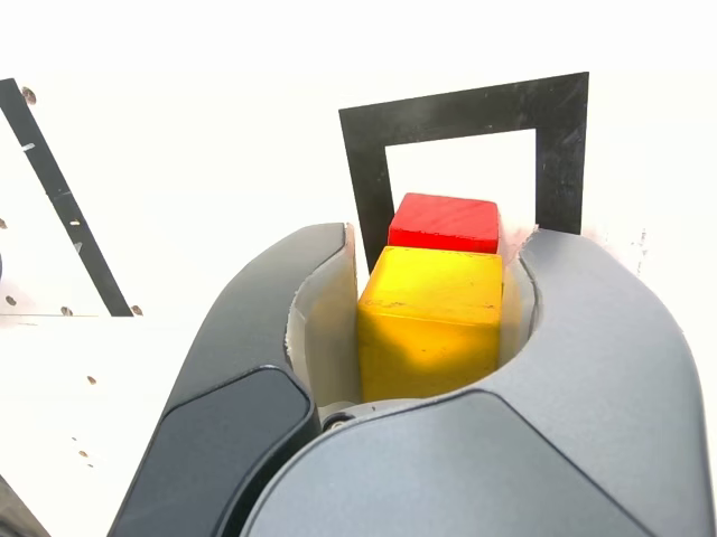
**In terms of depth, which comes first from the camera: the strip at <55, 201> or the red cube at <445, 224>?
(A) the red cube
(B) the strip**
A

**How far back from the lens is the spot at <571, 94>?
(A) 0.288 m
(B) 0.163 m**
B

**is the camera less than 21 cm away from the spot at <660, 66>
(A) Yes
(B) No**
A

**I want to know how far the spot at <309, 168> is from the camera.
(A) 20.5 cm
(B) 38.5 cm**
A

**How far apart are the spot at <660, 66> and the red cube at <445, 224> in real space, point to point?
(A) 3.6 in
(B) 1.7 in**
A

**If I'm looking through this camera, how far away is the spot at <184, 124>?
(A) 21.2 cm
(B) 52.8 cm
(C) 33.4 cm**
A

